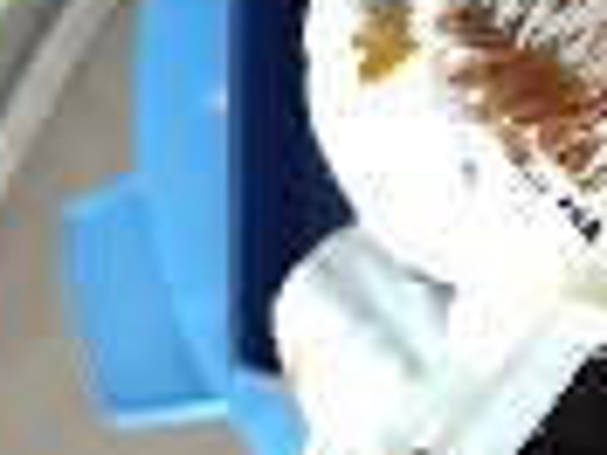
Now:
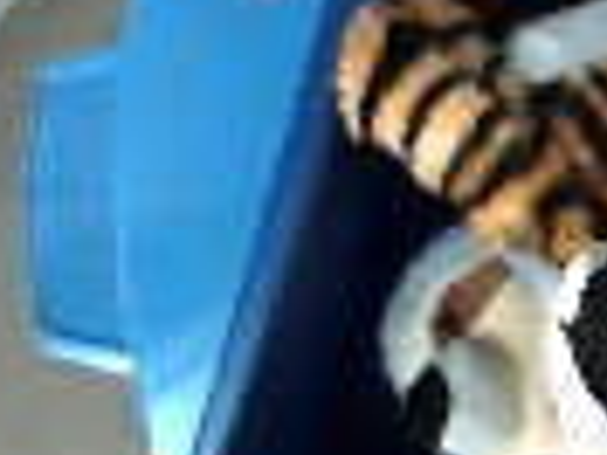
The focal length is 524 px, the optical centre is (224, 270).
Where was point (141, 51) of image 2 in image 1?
[159, 163]
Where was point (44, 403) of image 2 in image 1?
out of view
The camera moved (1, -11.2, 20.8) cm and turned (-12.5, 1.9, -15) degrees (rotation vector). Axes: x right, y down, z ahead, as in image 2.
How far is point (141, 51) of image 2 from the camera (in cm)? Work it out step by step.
Match in image 1: (159, 163)
Lens distortion: too large to triangulate
Depth by eye ≈ 29.0 cm
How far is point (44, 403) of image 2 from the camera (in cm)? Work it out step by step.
Match in image 1: out of view, so can't triangulate
Depth by eye ≈ 153.1 cm
